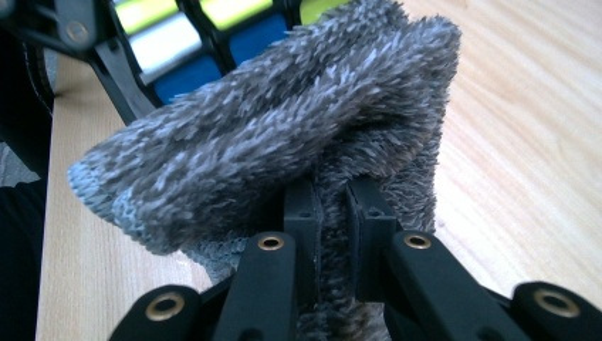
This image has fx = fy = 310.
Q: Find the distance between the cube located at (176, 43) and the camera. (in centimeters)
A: 9.7 centimeters
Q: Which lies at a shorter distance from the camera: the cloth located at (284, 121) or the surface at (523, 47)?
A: the cloth located at (284, 121)
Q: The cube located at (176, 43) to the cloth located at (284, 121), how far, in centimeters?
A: 4.7 centimeters
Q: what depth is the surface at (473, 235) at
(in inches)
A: 7.4 inches
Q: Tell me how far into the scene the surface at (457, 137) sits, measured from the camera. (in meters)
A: 0.232 meters
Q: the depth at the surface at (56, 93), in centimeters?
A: 27.0 centimeters
